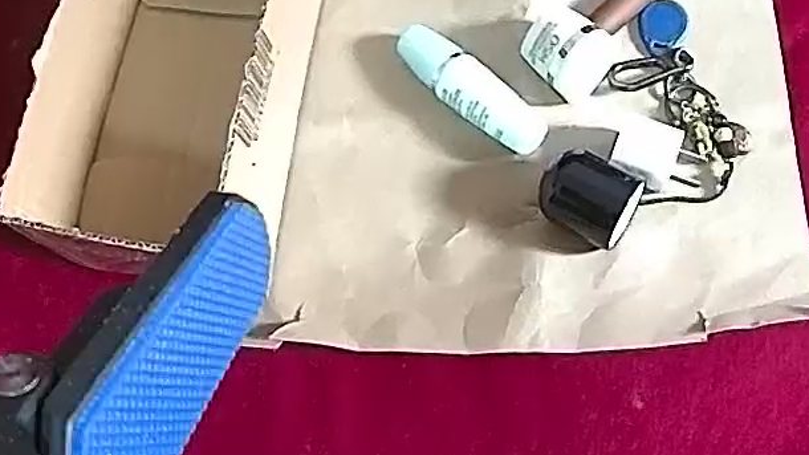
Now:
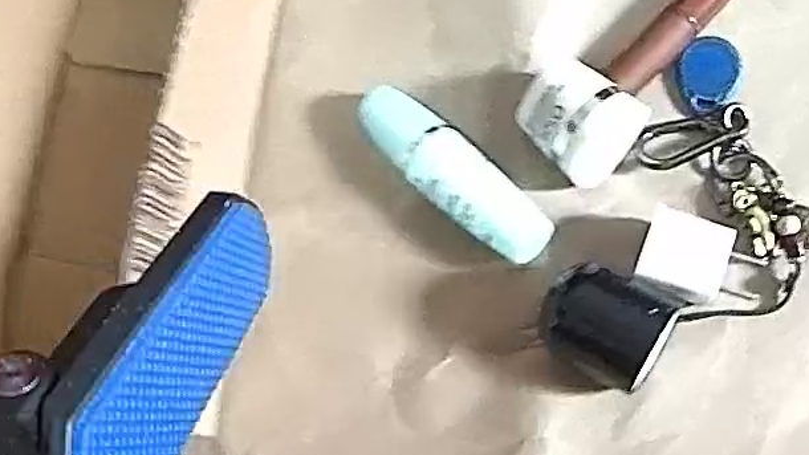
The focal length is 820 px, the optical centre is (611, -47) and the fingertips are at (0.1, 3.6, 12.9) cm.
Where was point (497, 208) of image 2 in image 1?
[505, 113]
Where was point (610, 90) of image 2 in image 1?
[592, 28]
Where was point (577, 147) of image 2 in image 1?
[566, 70]
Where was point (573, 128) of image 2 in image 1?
[564, 53]
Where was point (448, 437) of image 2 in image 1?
[465, 286]
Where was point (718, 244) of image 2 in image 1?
[670, 146]
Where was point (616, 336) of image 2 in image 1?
[600, 196]
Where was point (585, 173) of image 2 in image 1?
[571, 91]
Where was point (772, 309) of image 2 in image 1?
[712, 197]
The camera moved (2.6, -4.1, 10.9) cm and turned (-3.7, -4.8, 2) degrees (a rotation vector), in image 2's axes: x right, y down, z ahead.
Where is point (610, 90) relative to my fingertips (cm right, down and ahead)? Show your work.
Same point in image 1: (592, 28)
Lens distortion: small
Corrected for the turn = (592, 28) rotated by (3.7, 4.8, -2) degrees = (662, -26)
Disparity in y = -26 - 90 = -116 px
Pixels from centre = -26 - (-47) = 21 px
Depth = (focal length × move down - pixels from centre × move ahead) / disparity = (820 × (-4.1) - 21 × 10.9) / (-116) = (-3362 - 228.9) / (-116) = -3590.9 / (-116) = 31.0 cm
Right of the camera = (x - centre x) × depth / focal length = (610 - 611) × 31.0 / 820 = 0.0 cm
Down from the camera = (y - centre y) × depth / focal length = (90 - (-47)) × 31.0 / 820 = 5.2 cm
From the fingertips = (right, down, depth) - fingertips = (0.0, 5.2, 31.0) - (0.1, 3.6, 12.9) = (-0.1, 1.6, 18.1) cm
Between the fingers? no
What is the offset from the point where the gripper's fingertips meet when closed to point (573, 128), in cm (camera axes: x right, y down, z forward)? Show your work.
Same point in image 1: (564, 53)
Lens distortion: small
Corrected for the turn = (564, 53) rotated by (3.7, 4.8, -2) degrees = (635, 0)
Disparity in y = 0 - 128 = -128 px
Pixels from centre = 0 - (-47) = 47 px
Depth = (focal length × move down - pixels from centre × move ahead) / disparity = (820 × (-4.1) - 47 × 10.9) / (-128) = (-3362 - 512.3) / (-128) = -3874.3 / (-128) = 30.3 cm
Right of the camera = (x - centre x) × depth / focal length = (573 - 611) × 30.3 / 820 = -1.4 cm
Down from the camera = (y - centre y) × depth / focal length = (128 - (-47)) × 30.3 / 820 = 6.5 cm
From the fingertips = (right, down, depth) - fingertips = (-1.4, 6.5, 30.3) - (0.1, 3.6, 12.9) = (-1.5, 2.9, 17.4) cm
Between the fingers? no
